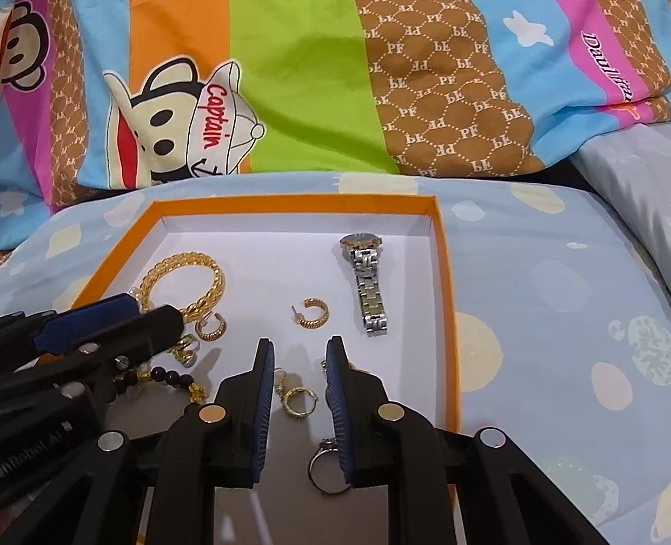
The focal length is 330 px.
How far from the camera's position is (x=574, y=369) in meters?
0.13

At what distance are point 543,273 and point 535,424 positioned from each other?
9.8 centimetres

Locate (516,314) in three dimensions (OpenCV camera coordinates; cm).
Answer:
(10.0, 2.3, 16.3)

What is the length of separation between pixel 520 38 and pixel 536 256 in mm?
280

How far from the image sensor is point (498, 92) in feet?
0.86

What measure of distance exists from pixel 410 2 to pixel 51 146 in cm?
55.7

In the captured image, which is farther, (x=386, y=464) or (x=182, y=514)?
(x=386, y=464)

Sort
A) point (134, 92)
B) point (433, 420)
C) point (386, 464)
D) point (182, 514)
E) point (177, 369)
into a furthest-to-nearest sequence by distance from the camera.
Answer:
point (134, 92)
point (177, 369)
point (433, 420)
point (386, 464)
point (182, 514)

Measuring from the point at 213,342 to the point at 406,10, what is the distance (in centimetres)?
36.9

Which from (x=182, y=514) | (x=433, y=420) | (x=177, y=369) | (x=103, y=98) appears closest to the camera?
(x=182, y=514)

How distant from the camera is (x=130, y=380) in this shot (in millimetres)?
141

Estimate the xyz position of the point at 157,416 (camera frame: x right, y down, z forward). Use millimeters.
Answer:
(-86, 72, 138)

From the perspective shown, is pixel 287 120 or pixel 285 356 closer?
pixel 285 356

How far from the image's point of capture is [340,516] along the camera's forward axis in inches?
4.14

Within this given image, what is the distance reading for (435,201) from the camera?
19.0 centimetres

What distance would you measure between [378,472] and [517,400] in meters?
0.10

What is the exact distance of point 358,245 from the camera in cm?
19.4

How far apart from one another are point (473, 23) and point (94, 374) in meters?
0.43

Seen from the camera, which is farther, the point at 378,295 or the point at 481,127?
the point at 481,127

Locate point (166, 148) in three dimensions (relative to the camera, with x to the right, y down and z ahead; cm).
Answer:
(-18.2, -13.7, 31.5)

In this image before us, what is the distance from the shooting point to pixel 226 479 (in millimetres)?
62

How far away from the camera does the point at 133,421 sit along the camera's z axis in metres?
0.14

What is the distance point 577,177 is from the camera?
0.848 ft
